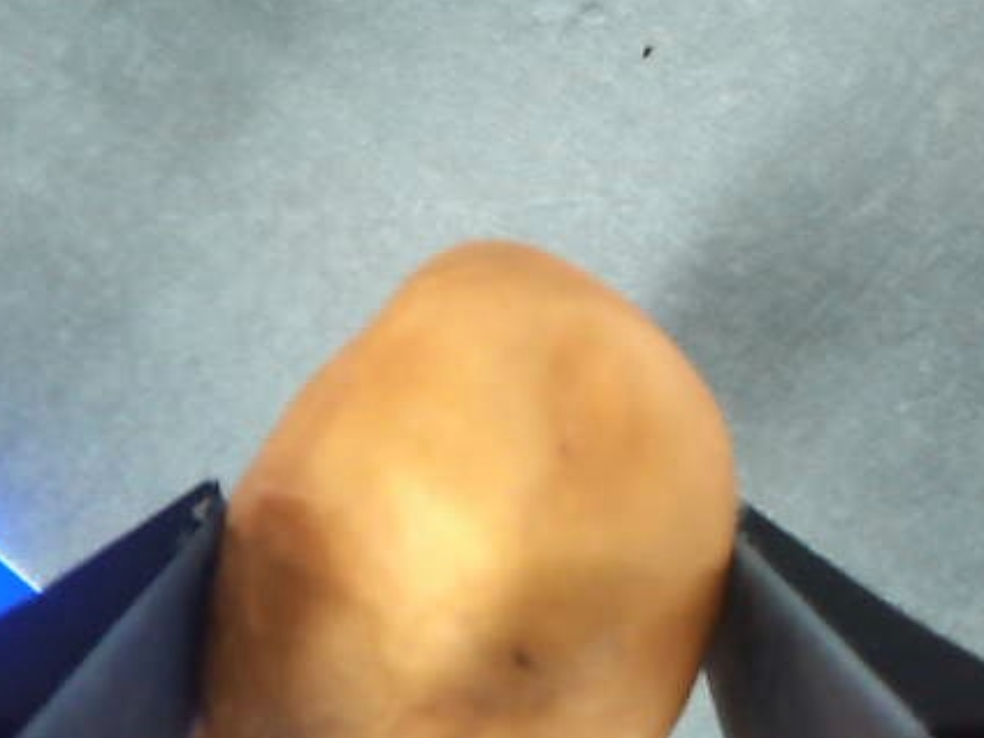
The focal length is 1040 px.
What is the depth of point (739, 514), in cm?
12.0
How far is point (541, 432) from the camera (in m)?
0.10
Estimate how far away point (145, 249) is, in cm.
33.5
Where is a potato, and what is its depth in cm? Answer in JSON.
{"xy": [479, 541], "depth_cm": 9.0}
